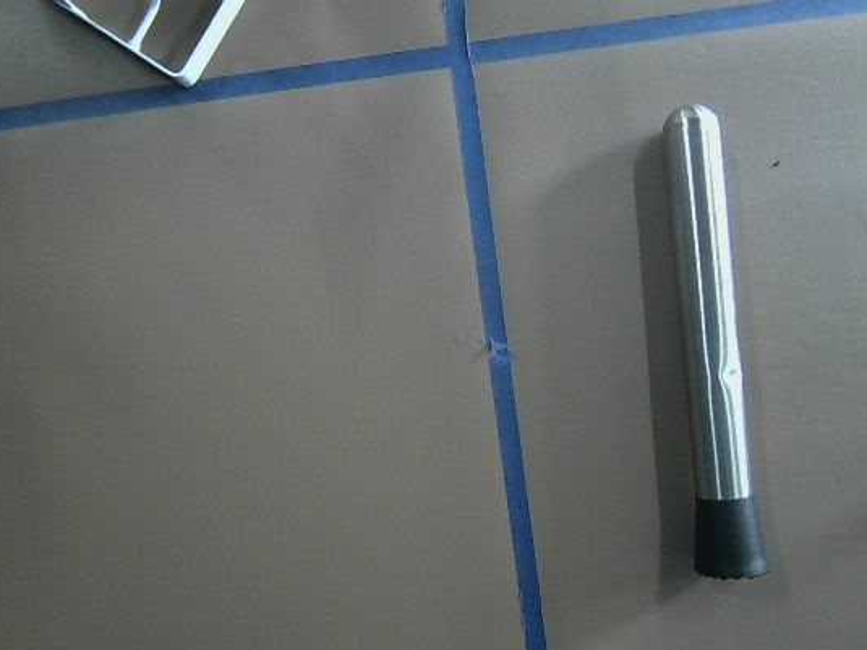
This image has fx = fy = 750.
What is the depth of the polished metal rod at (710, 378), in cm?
32.9
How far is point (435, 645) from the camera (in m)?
0.360
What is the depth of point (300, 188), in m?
0.344
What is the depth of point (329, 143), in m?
0.343
